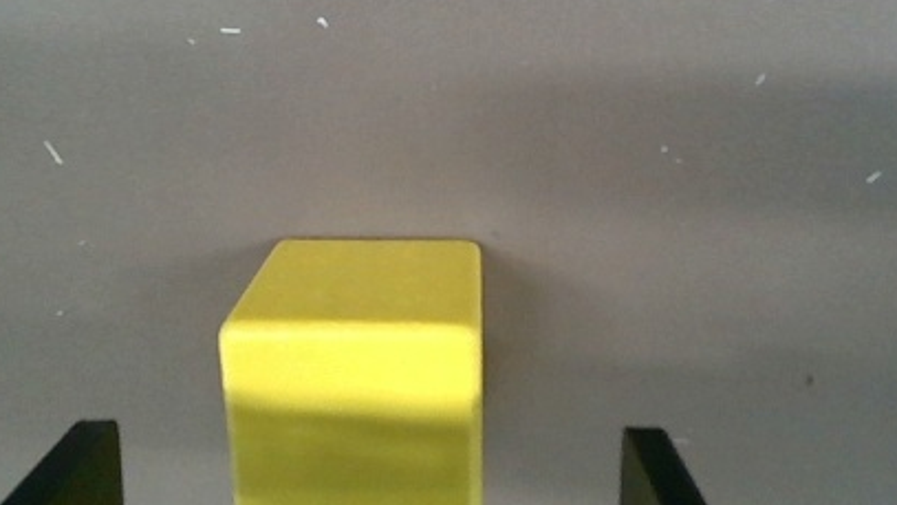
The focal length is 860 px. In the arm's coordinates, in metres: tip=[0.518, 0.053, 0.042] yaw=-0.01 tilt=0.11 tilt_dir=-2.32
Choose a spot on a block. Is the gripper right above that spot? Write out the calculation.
Block: pixel (358, 389)
Where the gripper would land: (381, 440)
Gap right in the picture ≈ -0.004 m
Gap up in the picture ≈ 0.011 m
Picture right, in the arm's axes = (cos(yaw), sin(yaw)) = (cos(-0.01), sin(-0.01)) = (1.000, -0.010)
Picture up, in the arm's axes = (-sin(yaw), cos(yaw)) = (0.010, 1.000)
Move = gap right × picture right + gap up × picture up = -0.004 × (1.000, -0.010) + 0.011 × (0.010, 1.000) = (-0.004, 0.011) m
Goal = tip + move = (0.518, 0.053) + (-0.004, 0.011) = (0.514, 0.064) m
Distance to move = √((-0.004)² + 0.011²) = 0.012 m
Lined up (within 0.02 m)? 0.012 < 0.02, so yes
